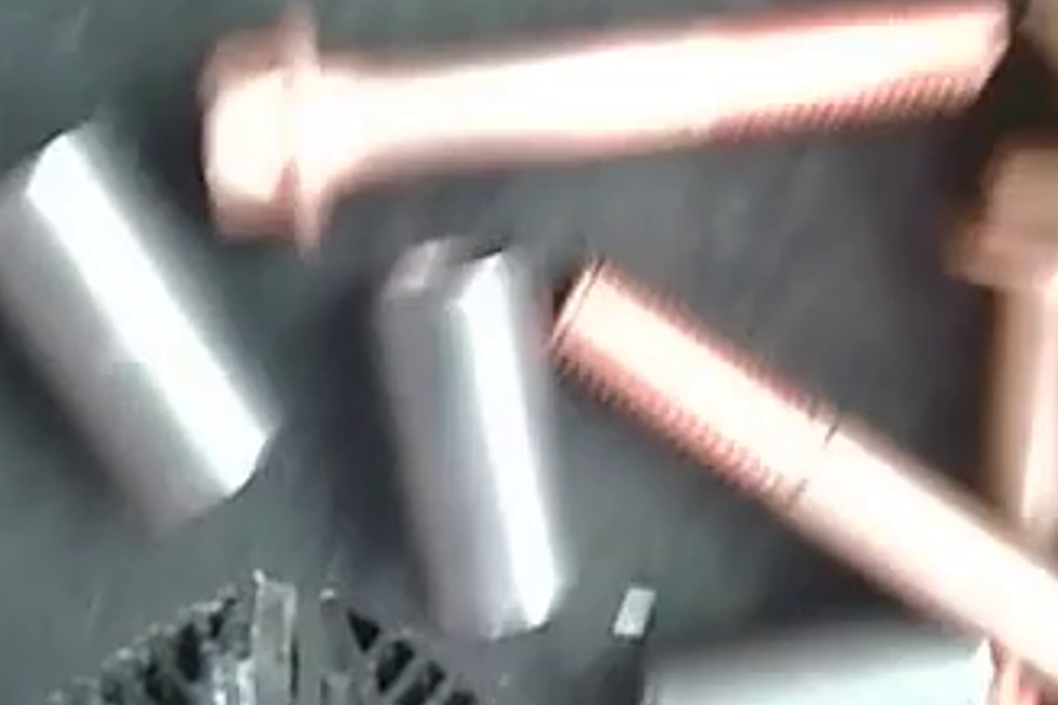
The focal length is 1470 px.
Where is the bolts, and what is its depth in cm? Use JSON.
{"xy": [600, 92], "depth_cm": 14.1}
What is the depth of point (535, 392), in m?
0.148
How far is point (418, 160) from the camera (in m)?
0.144
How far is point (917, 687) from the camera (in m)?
0.158
